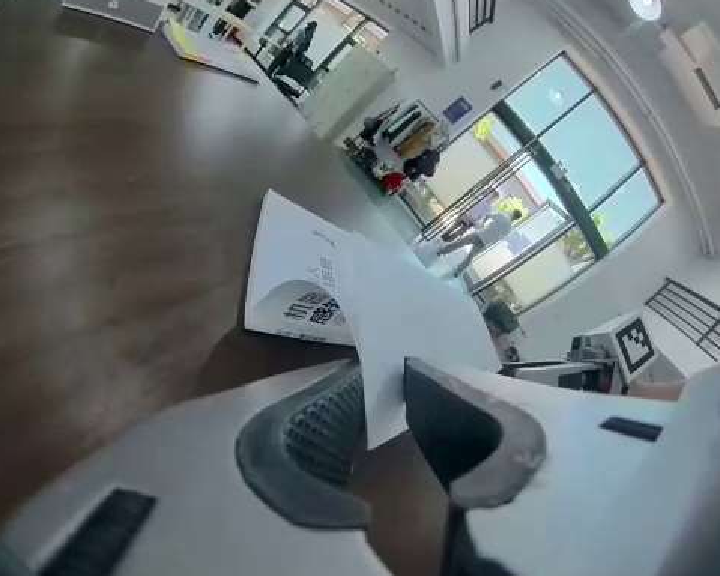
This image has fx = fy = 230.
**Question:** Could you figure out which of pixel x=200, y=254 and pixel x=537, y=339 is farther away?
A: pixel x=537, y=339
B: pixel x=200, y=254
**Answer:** A

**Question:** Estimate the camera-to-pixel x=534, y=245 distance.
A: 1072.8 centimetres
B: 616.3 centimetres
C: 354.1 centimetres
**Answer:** C

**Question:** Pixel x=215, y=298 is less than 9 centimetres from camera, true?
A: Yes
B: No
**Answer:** B

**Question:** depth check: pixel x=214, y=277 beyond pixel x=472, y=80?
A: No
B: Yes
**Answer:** A

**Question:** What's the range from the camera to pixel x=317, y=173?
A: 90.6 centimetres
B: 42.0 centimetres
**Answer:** B

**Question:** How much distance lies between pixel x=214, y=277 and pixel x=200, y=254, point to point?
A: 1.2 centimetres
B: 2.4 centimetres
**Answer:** B

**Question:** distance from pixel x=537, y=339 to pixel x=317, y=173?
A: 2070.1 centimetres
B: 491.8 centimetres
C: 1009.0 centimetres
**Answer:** B

